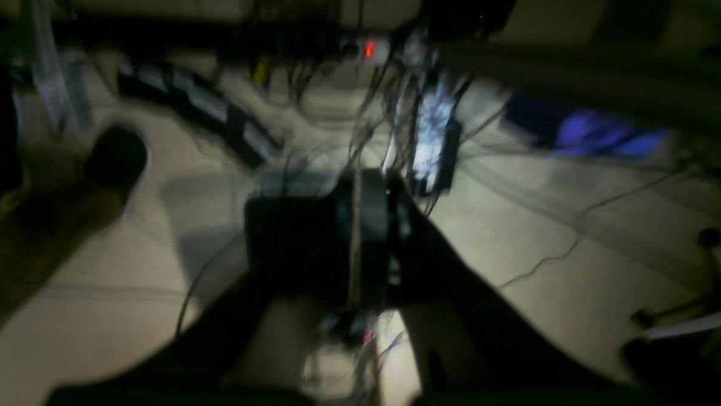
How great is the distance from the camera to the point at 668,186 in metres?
0.375

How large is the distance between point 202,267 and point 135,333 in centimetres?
14.4

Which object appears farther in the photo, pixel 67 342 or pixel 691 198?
pixel 67 342

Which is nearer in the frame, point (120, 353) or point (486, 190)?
point (486, 190)

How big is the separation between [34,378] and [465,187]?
64.6cm

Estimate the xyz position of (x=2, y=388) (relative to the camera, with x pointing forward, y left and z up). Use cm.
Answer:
(46.2, 51.1, -26.5)

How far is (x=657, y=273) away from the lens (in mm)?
424

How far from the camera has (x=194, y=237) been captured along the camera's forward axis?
0.393m

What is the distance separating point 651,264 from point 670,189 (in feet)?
0.353

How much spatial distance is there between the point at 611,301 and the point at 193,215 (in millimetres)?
557

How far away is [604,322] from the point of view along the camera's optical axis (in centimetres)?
45.3

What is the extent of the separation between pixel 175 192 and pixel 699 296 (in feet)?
2.291

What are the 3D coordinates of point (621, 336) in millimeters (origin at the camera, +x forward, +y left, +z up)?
(462, -383, -195)

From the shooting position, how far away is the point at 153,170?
0.361 meters

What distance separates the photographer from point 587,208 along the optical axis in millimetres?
391

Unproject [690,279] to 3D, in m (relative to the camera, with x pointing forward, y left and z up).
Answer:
(0.427, -0.450, -0.105)

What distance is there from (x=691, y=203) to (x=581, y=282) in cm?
15.7

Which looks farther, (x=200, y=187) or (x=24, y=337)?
(x=24, y=337)

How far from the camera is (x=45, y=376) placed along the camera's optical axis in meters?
0.460

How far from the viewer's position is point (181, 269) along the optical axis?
16.06 inches

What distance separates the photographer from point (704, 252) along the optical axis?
410 millimetres
